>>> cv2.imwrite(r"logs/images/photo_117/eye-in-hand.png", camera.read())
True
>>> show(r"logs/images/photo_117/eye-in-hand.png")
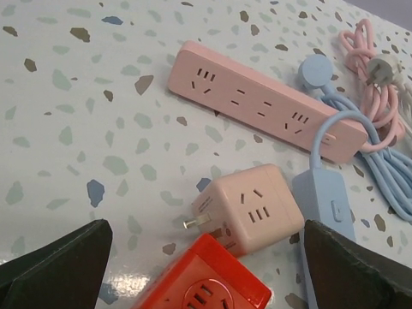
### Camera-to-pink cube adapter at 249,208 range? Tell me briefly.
About 225 mm.

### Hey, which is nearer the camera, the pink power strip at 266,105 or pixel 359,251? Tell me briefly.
Pixel 359,251 is nearer the lens.

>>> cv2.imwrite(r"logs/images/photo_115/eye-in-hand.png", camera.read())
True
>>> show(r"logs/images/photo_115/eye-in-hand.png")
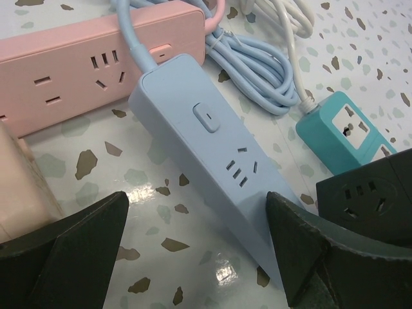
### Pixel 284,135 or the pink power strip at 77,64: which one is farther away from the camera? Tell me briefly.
Farther: pixel 284,135

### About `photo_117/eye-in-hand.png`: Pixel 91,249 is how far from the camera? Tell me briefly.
127 mm from the camera.

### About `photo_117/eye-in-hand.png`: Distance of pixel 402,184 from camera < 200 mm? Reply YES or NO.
NO

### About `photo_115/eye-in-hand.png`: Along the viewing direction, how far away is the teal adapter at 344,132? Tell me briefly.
It's about 215 mm away.

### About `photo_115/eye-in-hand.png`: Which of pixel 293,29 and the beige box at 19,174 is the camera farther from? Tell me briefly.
Probably pixel 293,29.

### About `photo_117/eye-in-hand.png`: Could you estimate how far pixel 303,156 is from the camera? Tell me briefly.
The depth is 344 mm.

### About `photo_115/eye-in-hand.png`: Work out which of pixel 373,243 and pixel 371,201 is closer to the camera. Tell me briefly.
Pixel 373,243 is nearer the lens.

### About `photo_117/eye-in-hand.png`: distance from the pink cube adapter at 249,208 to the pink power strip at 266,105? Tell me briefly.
My estimate is 124 mm.

